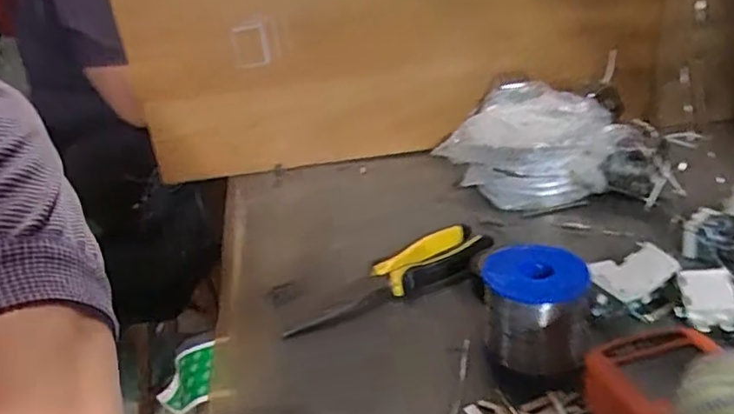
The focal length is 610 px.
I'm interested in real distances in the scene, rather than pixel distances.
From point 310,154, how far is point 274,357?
1.256 feet

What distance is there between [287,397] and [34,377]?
0.212 metres

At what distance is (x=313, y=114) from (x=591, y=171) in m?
0.313

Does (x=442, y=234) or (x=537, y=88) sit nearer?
(x=442, y=234)

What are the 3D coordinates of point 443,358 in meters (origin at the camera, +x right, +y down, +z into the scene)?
(0.051, 0.101, 0.405)

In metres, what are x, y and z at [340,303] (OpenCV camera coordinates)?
(-0.020, 0.073, 0.460)

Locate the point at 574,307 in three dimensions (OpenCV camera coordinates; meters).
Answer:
(0.127, 0.061, 0.373)

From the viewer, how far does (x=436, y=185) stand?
0.682 meters

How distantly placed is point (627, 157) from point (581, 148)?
0.138 ft

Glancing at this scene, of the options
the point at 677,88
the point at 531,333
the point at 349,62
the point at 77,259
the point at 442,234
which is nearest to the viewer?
the point at 77,259

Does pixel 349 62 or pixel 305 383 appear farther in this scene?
pixel 349 62

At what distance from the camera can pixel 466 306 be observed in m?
0.462

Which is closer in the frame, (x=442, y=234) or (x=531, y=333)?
(x=531, y=333)

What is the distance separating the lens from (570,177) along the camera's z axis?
1.975ft

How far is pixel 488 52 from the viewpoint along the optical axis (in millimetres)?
777

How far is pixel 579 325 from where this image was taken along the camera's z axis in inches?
15.29

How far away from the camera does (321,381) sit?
0.393m

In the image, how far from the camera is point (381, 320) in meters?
0.446

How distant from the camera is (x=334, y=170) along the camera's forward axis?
2.356 feet

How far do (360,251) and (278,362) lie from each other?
0.162 m

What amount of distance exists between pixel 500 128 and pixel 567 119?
6.8 centimetres

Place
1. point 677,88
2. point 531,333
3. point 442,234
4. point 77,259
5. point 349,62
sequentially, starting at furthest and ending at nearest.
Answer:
1. point 677,88
2. point 349,62
3. point 442,234
4. point 531,333
5. point 77,259

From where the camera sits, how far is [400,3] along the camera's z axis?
610 mm
